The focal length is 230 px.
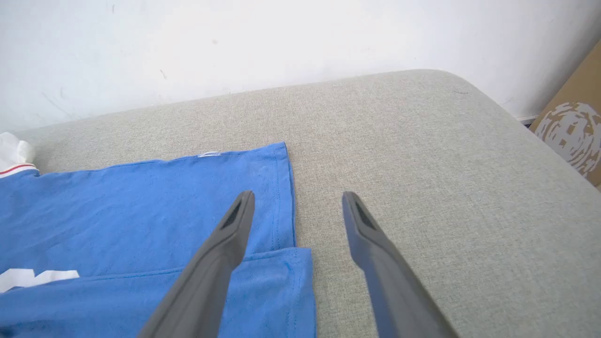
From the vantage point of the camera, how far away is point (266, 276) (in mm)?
182

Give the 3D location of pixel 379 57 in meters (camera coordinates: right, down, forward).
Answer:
(0.180, -0.247, 0.516)

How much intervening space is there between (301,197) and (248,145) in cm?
10.2

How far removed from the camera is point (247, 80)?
1.698 ft

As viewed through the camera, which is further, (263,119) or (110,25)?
(110,25)

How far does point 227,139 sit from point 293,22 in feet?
0.972

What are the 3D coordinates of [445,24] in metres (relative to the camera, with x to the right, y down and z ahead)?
(0.311, -0.305, 0.479)

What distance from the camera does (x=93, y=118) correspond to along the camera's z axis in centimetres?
38.4

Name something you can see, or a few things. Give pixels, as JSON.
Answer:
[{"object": "printed cardboard box", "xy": [575, 131]}]

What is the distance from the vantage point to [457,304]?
0.550 feet

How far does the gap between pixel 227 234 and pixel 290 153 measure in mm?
194

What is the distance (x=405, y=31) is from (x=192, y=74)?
1.508 feet

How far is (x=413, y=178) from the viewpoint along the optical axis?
23.8 cm

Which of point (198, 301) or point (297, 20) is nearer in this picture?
point (198, 301)

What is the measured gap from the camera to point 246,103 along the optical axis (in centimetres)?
36.8

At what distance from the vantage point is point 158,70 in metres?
0.473

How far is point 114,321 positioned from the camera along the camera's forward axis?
0.166 m
